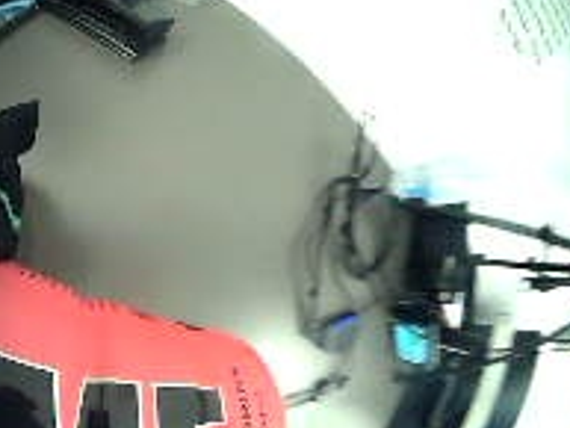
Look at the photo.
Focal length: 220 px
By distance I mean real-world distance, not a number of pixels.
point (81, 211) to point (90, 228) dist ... 1.8 cm
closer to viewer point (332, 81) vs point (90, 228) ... Point (90, 228)
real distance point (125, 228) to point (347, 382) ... 43.4 cm
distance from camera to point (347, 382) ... 34.2 cm
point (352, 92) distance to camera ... 39.5 cm
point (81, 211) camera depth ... 14.5 cm
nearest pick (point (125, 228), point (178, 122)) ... Point (125, 228)
